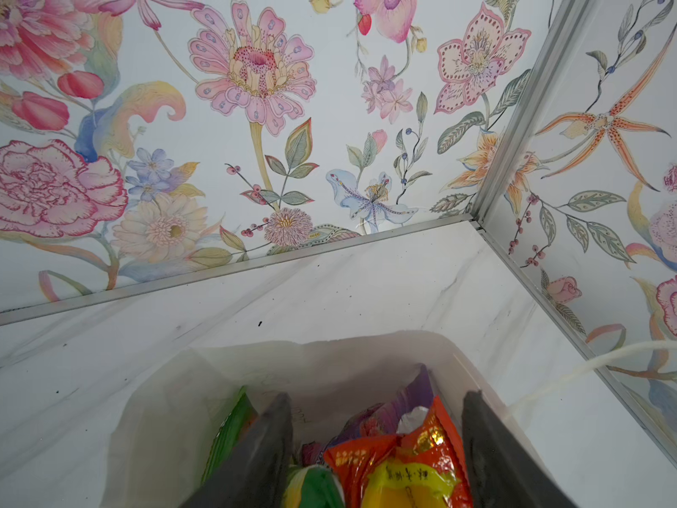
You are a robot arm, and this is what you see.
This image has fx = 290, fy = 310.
**If we only count the gripper's forward direction, how far is the green packet at pixel x=242, y=411 from the fingertips? Round it. Answer in a sentence.**
Projected onto the approach axis, the distance from the fingertips to the green packet at pixel x=242, y=411 comes to 6 cm.

**What's the horizontal offset of the green packet at pixel x=242, y=411 from the tool tip in this view? Round it. Answer in a sentence.**
In the left-right direction, the green packet at pixel x=242, y=411 is displaced from the claw by 9 cm left.

